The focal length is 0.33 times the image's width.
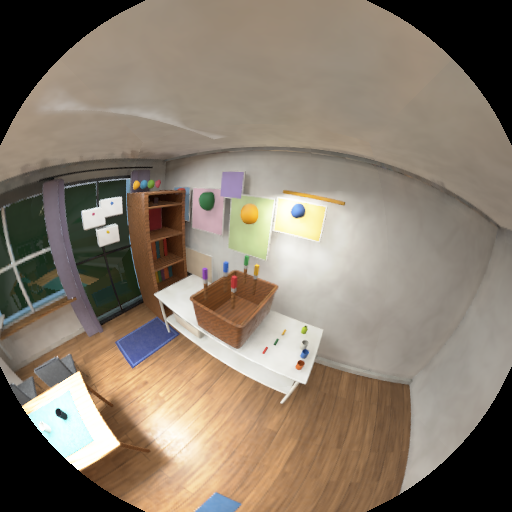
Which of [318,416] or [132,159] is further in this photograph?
[132,159]

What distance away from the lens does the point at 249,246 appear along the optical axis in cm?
202.2

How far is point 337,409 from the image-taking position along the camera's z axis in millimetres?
1317

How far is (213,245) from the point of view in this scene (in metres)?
2.44

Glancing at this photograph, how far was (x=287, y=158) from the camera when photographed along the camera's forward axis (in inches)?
61.79

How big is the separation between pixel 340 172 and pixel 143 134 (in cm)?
189.6

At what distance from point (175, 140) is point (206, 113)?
827mm

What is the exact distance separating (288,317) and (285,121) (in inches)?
78.80

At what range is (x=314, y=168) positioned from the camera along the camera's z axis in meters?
1.48

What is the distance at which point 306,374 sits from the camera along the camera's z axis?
1.22 metres

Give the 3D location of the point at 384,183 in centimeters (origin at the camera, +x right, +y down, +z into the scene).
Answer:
(123.2, -69.5, 117.3)

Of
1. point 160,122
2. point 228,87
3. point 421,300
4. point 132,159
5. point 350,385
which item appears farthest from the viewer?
point 132,159

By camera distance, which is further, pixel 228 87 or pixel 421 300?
pixel 421 300

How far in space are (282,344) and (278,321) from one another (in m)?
0.35

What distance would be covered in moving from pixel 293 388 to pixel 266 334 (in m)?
0.67

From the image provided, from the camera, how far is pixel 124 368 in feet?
4.74

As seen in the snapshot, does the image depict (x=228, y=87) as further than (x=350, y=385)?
No

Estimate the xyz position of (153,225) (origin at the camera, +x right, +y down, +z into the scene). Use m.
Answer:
(-1.594, -0.474, 2.247)

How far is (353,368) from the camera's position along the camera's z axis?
1.83 meters

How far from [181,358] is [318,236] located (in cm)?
238.1

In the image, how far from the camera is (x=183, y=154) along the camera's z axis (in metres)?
2.11

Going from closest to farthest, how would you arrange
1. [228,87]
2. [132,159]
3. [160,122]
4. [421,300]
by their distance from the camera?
[228,87]
[160,122]
[421,300]
[132,159]

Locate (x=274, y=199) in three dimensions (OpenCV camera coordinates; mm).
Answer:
(195, -597, 1698)
